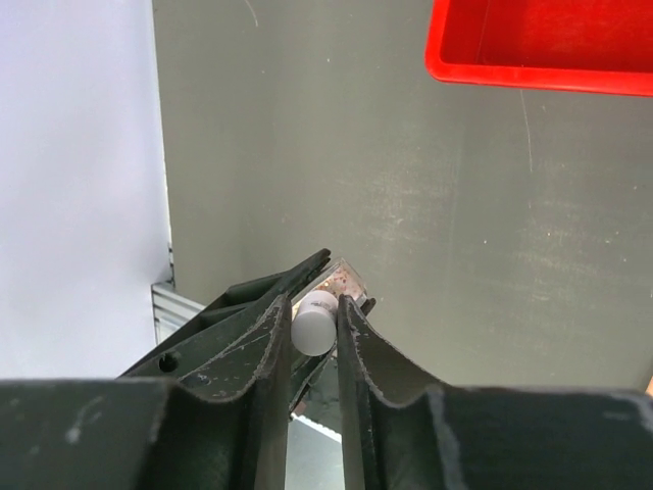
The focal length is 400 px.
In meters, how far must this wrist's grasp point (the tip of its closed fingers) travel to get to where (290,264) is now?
0.419

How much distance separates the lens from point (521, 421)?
33 mm

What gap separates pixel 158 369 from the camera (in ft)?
0.540

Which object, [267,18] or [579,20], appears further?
[267,18]

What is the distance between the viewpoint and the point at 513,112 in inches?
14.19

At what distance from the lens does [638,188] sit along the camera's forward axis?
318 millimetres

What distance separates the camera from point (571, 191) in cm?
34.6

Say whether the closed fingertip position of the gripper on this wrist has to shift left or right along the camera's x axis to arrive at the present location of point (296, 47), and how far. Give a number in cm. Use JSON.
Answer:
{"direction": "left", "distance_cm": 3.3}

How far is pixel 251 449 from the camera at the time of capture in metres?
0.057

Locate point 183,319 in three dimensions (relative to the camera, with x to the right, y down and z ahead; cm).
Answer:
(-27.0, 13.3, 75.1)

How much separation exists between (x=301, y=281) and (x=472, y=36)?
11.72 inches

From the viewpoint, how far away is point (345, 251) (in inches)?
19.85

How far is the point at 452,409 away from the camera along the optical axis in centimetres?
3.3

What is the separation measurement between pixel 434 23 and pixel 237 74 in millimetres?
327

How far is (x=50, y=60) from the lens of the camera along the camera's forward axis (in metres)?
0.595

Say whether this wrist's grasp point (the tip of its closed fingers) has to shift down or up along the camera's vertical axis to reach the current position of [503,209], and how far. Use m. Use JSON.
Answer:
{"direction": "up", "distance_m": 0.057}

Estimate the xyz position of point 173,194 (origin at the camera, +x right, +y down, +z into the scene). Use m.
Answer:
(-0.267, -0.094, 0.699)

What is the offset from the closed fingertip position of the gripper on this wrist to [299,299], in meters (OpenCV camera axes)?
(-0.007, 0.001, 0.015)

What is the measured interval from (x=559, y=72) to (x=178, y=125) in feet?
1.849

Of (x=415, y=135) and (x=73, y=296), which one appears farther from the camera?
(x=73, y=296)

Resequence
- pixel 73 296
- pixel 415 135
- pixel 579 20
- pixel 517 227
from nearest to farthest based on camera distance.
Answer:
pixel 579 20
pixel 517 227
pixel 415 135
pixel 73 296

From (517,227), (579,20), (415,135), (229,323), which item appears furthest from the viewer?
(415,135)

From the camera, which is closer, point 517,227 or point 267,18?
point 517,227

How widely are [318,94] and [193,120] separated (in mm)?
250

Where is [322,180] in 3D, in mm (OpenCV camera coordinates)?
(-4, -85, 502)

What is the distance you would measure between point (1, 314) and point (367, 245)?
22.39 inches

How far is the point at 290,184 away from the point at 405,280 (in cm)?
20.0
